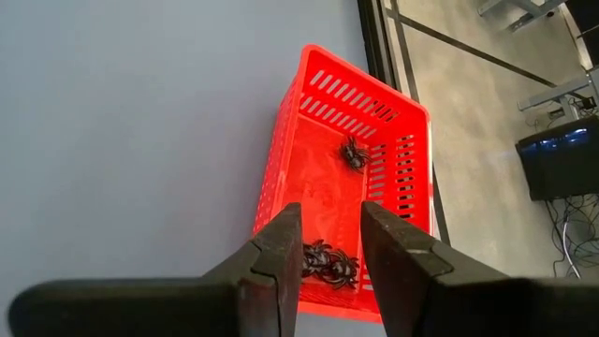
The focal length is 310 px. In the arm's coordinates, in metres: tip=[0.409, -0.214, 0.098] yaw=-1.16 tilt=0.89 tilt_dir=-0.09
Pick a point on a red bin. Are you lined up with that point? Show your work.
Red bin: at (346, 179)
Spot straight below the gripper: (236, 250)
Gap right in the image ≈ 0.087 m
Gap up in the image ≈ 0.061 m
Image right, in the arm's axes = (cos(yaw), sin(yaw)) = (cos(-1.16), sin(-1.16)) = (0.399, -0.917)
Image up, in the arm's axes = (-sin(yaw), cos(yaw)) = (0.917, 0.399)
Move = gap right × image right + gap up × image up = 0.087 × (0.399, -0.917) + 0.061 × (0.917, 0.399) = (0.091, -0.055) m
Goal = tip + move = (0.409, -0.214) + (0.091, -0.055) = (0.500, -0.269) m
Distance to move = √(0.091² + (-0.055)²) = 0.106 m
Lined up (within 0.02 m)? 0.106 ≥ 0.02, so no
